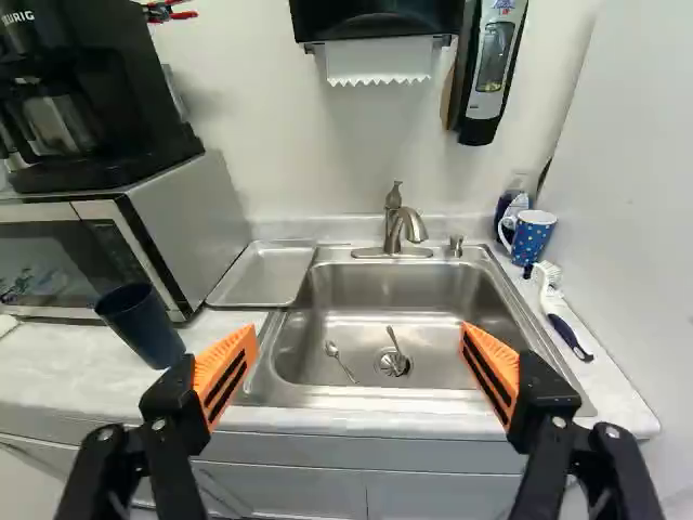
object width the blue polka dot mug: 0.131 m
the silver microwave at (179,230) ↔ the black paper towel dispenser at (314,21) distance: 0.474 m
